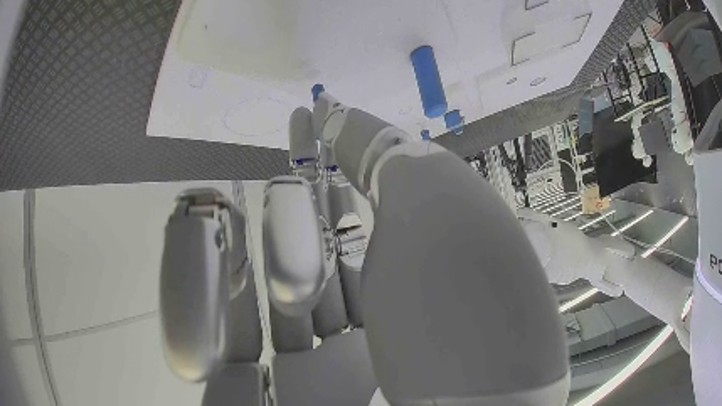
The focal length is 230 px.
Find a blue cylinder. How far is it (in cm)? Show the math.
Pixel: (433, 98)
Edges: (420, 46), (437, 116)
Apparent span = √((437 - 420)² + (116 - 46)²) = 72 px
Real span ≈ 4.2 cm
Depth = focal length × real span / apparent span = 230 × 4.2 / 72 = 13.4 cm
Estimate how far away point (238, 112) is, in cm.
16.0
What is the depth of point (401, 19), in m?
0.121
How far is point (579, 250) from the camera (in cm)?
34.4
